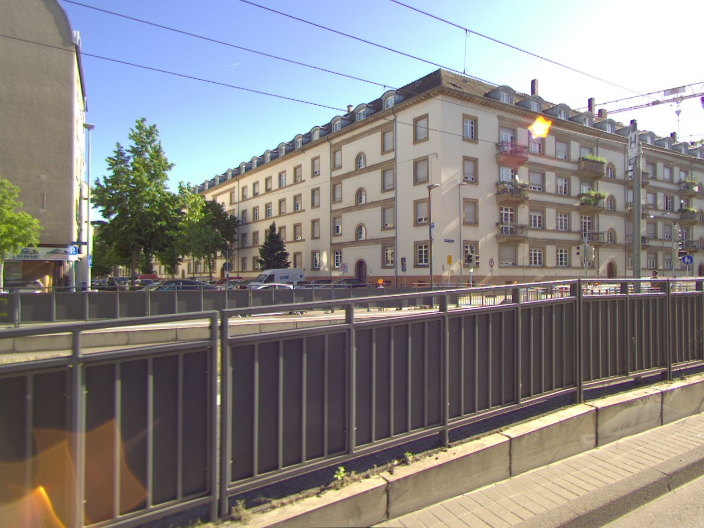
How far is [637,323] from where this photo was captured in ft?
13.2

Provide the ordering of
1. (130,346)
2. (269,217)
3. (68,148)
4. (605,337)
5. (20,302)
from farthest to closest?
1. (269,217)
2. (68,148)
3. (20,302)
4. (130,346)
5. (605,337)

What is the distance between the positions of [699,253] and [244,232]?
5808cm

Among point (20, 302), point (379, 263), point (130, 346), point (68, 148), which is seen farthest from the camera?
point (379, 263)

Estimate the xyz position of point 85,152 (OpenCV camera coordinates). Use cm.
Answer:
(-1236, -496, 2037)

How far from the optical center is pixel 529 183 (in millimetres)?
37572

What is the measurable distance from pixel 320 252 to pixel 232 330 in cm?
3375

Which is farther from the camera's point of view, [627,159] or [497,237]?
[497,237]

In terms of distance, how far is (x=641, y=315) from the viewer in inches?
157

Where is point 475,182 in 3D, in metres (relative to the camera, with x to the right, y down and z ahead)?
(9.82, -6.21, 34.19)

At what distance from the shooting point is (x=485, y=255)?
113 feet

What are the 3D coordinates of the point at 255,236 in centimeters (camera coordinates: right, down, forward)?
(-1250, -346, 5680)

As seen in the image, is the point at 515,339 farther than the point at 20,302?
No

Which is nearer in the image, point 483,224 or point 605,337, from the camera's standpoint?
point 605,337

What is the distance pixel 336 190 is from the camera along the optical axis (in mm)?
42737

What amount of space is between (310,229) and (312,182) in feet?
15.7

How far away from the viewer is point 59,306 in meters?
11.1

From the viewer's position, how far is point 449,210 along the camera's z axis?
32782 mm

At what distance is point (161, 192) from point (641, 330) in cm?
3730

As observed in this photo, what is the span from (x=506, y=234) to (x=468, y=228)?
3889mm

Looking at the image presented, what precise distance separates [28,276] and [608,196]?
49.5 m

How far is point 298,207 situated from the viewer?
159ft

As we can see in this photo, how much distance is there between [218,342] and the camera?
947 cm
